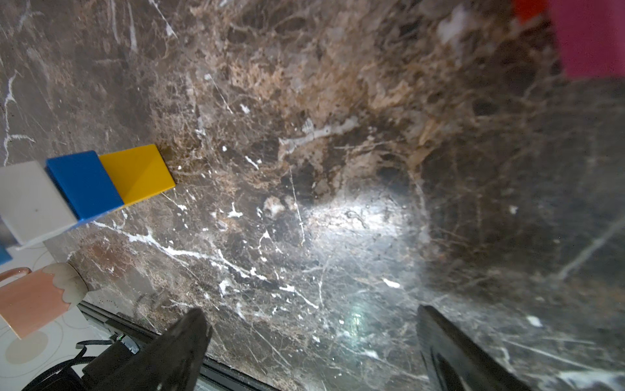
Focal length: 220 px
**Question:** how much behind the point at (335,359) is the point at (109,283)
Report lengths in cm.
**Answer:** 19.0 centimeters.

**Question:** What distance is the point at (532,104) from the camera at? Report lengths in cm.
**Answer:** 6.9 centimeters.

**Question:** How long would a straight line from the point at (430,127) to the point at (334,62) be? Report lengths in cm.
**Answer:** 4.5 centimeters.

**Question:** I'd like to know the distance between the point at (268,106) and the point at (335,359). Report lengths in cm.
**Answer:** 16.9 centimeters.

